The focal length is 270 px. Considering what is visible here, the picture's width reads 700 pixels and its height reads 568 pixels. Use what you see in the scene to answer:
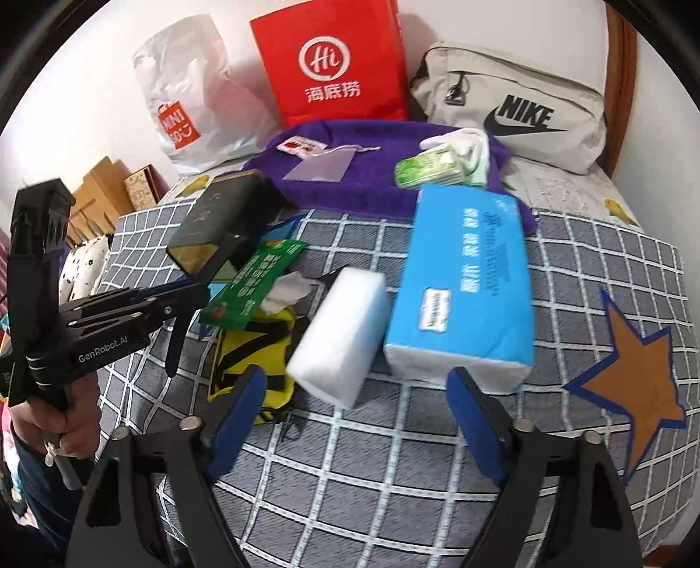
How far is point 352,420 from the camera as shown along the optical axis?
0.171m

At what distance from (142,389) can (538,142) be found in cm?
60.2

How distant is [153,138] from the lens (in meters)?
0.530

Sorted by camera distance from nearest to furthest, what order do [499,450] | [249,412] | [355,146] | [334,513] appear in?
[499,450]
[249,412]
[334,513]
[355,146]

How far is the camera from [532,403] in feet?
0.486

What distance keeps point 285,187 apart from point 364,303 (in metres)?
0.201

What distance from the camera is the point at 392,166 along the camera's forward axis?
1.081 feet

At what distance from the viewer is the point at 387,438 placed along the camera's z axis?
161 mm

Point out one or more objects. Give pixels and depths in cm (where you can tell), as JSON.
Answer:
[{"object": "blue tissue pack", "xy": [466, 284], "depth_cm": 15.0}, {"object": "white foam block", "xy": [339, 337], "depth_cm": 14.6}, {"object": "bed", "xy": [591, 280]}]

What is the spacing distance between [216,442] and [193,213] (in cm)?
26.2

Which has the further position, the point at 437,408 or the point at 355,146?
the point at 355,146

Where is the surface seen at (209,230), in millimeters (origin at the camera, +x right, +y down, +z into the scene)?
(-137, -63, 221)

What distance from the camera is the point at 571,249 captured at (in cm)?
21.3

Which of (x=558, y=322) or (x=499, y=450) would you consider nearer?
(x=499, y=450)

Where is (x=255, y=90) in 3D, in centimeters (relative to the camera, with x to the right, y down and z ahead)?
(-20.3, -42.1, 39.9)

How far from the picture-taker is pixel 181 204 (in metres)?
0.350

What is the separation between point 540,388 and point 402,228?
0.638 ft

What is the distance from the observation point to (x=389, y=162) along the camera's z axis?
0.338 meters
